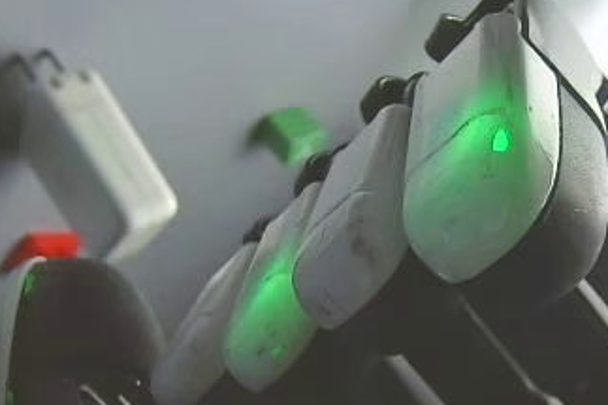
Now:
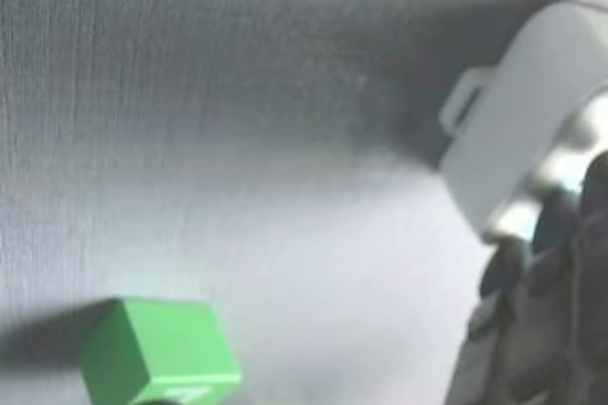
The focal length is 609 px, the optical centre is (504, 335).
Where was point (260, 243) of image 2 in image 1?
out of view
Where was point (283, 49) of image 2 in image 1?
out of view
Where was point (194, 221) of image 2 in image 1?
out of view
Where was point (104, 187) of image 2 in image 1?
out of view
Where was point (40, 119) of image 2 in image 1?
out of view
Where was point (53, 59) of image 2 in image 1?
out of view
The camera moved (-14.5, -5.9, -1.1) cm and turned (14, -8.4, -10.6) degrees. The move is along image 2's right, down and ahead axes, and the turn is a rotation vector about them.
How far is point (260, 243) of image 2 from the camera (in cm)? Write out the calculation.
Same point in image 1: out of view, so can't triangulate
Estimated depth ≈ 18.1 cm
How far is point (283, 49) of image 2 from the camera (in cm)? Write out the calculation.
Same point in image 1: out of view, so can't triangulate
Estimated depth ≈ 13.0 cm
